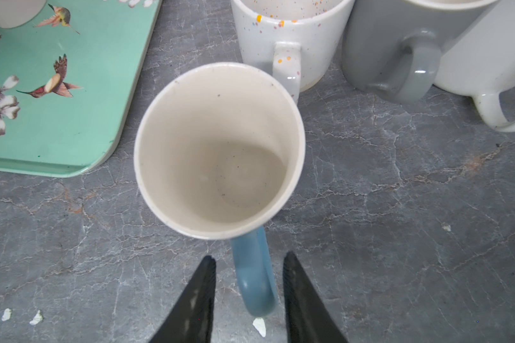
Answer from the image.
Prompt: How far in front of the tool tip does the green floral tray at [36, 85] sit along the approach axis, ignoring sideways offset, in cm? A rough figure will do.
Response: 20

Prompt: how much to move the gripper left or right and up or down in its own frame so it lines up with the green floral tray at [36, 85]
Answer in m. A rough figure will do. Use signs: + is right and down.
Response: -0.25, -0.03

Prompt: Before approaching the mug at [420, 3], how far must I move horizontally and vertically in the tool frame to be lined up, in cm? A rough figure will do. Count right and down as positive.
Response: 9, -10

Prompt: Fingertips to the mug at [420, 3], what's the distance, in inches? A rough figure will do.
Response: 6

